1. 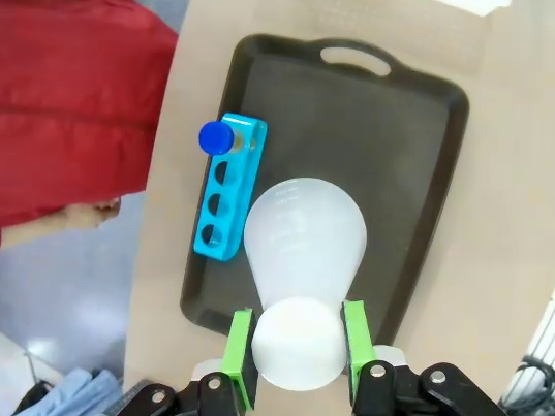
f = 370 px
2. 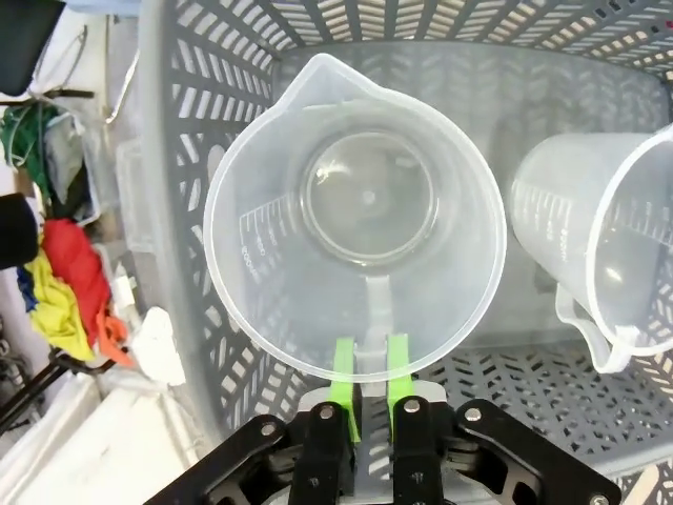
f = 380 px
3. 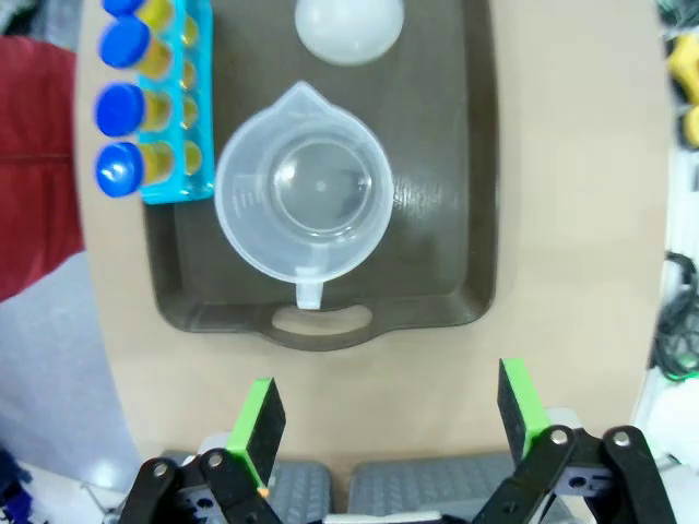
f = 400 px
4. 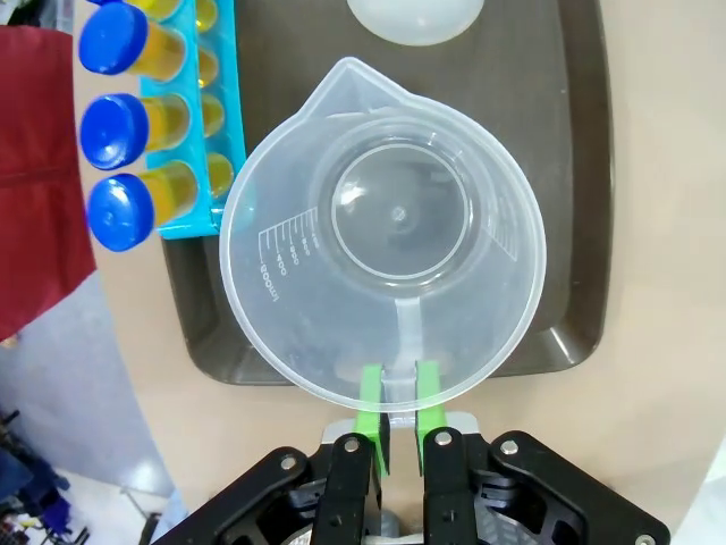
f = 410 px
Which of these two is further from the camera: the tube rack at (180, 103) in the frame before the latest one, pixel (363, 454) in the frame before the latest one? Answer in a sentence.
I think pixel (363, 454) in the frame before the latest one.

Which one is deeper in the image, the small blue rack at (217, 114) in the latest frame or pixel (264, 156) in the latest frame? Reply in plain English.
Looks like the small blue rack at (217, 114) in the latest frame.

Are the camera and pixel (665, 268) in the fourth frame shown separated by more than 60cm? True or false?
false

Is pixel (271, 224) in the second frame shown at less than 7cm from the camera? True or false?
false

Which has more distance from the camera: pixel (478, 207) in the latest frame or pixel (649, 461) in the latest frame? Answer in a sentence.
Pixel (649, 461) in the latest frame, it's more distant.

